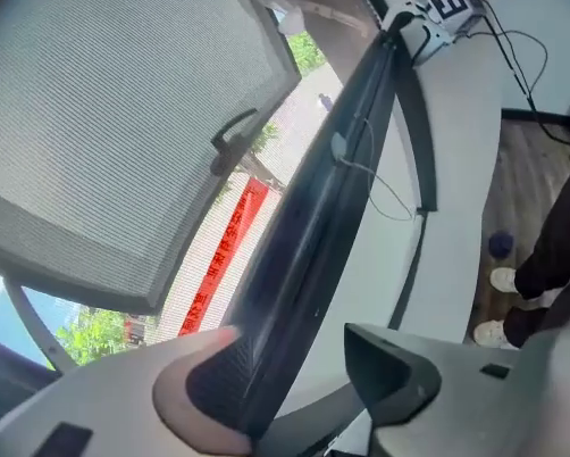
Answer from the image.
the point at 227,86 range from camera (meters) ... 0.351
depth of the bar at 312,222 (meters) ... 0.153
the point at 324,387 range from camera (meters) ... 0.324
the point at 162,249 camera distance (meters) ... 0.335
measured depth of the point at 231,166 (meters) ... 0.381
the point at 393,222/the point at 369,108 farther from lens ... point at 393,222
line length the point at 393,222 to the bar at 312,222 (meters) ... 0.591
